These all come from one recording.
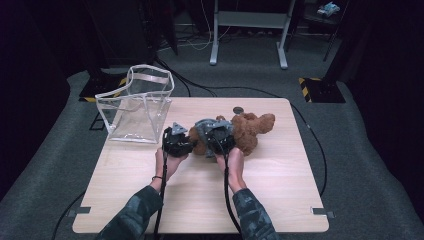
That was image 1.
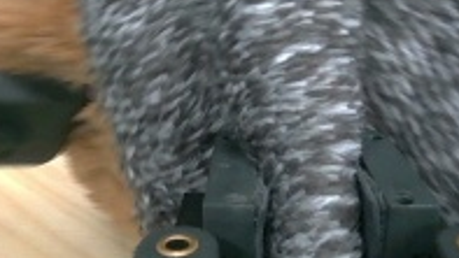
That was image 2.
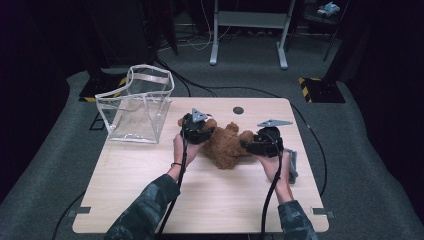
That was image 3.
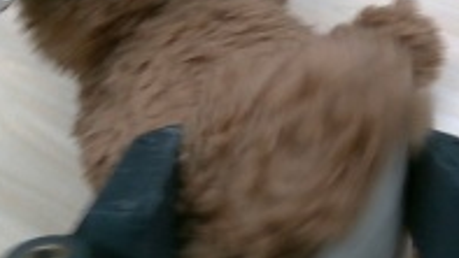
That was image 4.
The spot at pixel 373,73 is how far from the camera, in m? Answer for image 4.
0.091 meters
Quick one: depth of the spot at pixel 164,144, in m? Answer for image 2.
0.100 meters
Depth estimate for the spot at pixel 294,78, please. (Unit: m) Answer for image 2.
0.084 meters
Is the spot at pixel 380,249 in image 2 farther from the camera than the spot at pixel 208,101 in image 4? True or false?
False
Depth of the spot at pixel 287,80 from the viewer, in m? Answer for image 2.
0.084 meters
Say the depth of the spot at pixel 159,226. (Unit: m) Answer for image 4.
0.078 meters
